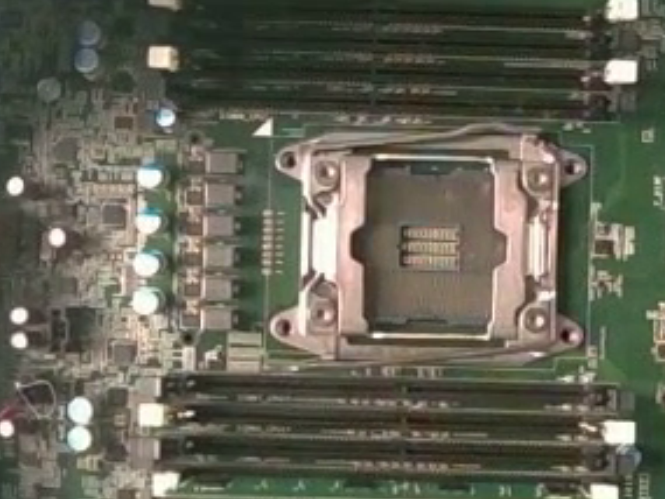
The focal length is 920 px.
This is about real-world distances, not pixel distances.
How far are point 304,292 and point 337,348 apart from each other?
2.2 cm

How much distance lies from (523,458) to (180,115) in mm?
163

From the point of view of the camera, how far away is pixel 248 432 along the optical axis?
1.015 feet

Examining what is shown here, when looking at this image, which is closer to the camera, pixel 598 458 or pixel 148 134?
pixel 598 458

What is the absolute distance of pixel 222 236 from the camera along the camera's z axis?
31.1 centimetres

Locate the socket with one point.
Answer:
(430,246)

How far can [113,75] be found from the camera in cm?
31.8

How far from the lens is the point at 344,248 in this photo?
11.94 inches

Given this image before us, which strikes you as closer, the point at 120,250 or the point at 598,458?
the point at 598,458

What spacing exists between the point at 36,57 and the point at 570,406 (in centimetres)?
21.6

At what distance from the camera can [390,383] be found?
1.006 feet

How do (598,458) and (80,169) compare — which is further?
(80,169)

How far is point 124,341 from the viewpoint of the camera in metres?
0.315

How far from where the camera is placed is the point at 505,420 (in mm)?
302

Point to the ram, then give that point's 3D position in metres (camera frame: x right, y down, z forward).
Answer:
(393,490), at (0.020, 0.081, 0.306)

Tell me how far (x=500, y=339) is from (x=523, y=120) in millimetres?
74

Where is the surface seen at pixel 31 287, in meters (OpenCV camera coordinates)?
(-0.102, 0.013, 0.317)

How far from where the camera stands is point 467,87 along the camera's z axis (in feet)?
1.011

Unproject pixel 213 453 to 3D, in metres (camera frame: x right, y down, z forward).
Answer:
(-0.039, 0.068, 0.309)
